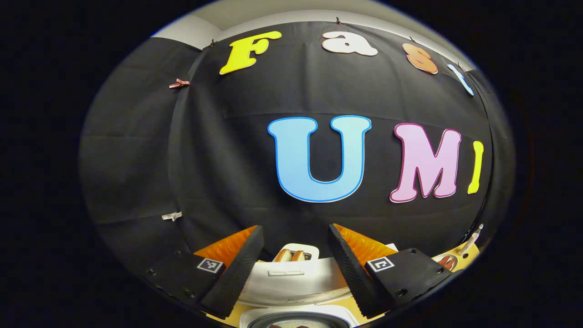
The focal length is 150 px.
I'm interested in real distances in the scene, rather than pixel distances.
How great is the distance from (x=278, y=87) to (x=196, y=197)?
1.983 feet

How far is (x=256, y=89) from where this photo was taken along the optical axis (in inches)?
17.90

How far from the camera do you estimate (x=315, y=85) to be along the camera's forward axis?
41.4 cm

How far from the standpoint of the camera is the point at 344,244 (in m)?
0.104

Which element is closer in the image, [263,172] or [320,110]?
[320,110]

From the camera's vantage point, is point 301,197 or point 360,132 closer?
point 360,132

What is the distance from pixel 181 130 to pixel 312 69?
0.621 meters

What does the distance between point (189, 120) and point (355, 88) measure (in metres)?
0.686

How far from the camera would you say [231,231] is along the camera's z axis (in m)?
0.530

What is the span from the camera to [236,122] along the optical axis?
1.587 ft

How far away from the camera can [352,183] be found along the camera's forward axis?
1.387ft

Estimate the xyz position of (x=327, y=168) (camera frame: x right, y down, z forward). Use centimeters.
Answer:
(10.8, 0.7, 44.0)

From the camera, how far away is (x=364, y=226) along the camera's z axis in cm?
42.1

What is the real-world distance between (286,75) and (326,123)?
254mm

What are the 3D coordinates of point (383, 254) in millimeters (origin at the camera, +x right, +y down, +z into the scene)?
(69, 75, 74)

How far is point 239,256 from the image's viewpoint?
3.36 inches

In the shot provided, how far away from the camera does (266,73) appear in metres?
0.439

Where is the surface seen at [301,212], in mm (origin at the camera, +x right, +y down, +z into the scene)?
(32, 172, 465)

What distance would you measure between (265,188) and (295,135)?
225 millimetres

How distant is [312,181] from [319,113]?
24.6 cm

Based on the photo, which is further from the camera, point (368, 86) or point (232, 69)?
point (232, 69)
